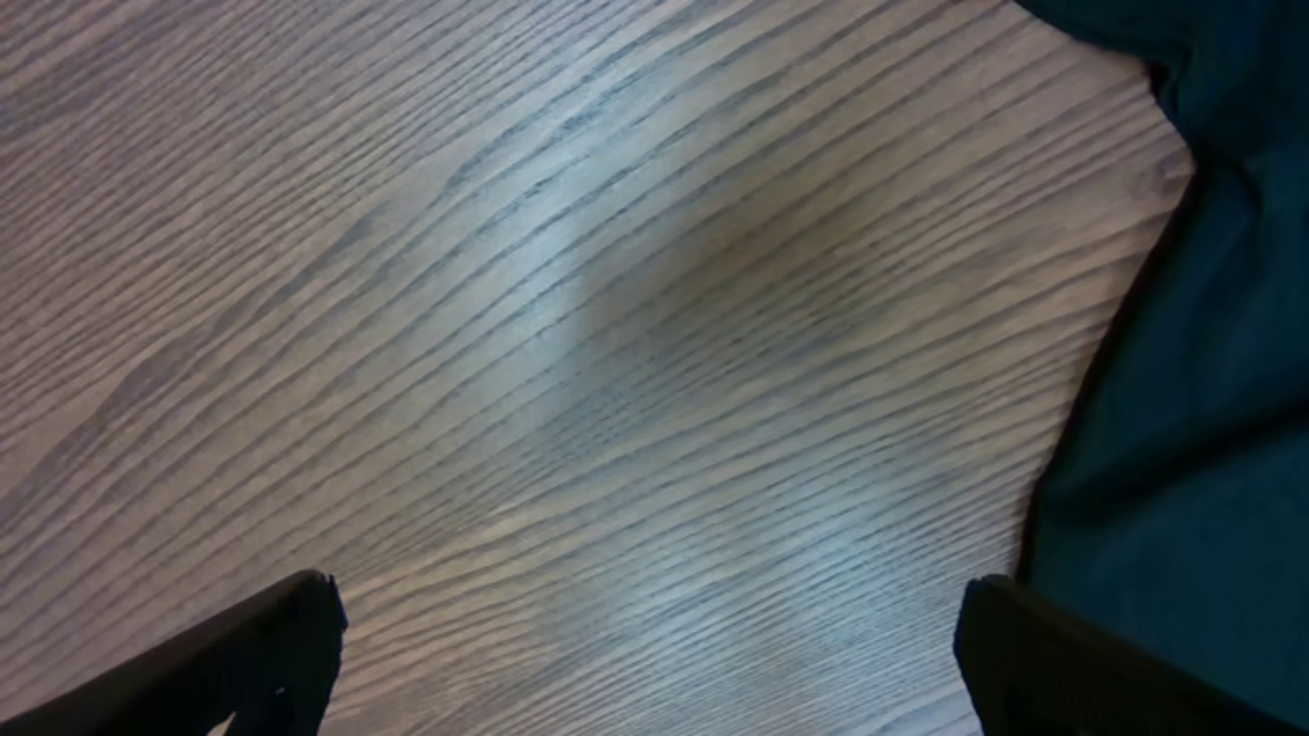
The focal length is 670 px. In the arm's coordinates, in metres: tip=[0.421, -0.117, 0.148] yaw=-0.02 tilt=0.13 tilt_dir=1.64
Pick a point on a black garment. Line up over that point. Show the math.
Black garment: at (1166, 553)
Spot straight below the gripper: (656, 337)
Error right in the picture ≈ 0.201 m
Error up in the picture ≈ -0.083 m
Picture right, in the arm's axes = (cos(yaw), sin(yaw)) = (cos(-0.02), sin(-0.02)) = (1.000, -0.020)
Picture up, in the arm's axes = (-sin(yaw), cos(yaw)) = (0.020, 1.000)
Move = error right × picture right + error up × picture up = 0.201 × (1.000, -0.020) + (-0.083) × (0.020, 1.000) = (0.199, -0.087) m
Goal = tip + move = (0.421, -0.117) + (0.199, -0.087) = (0.620, -0.204) m
Distance to move = √(0.199² + (-0.087)²) = 0.217 m
Lined up before moving (within 0.02 m)? 0.217 ≥ 0.02, so no
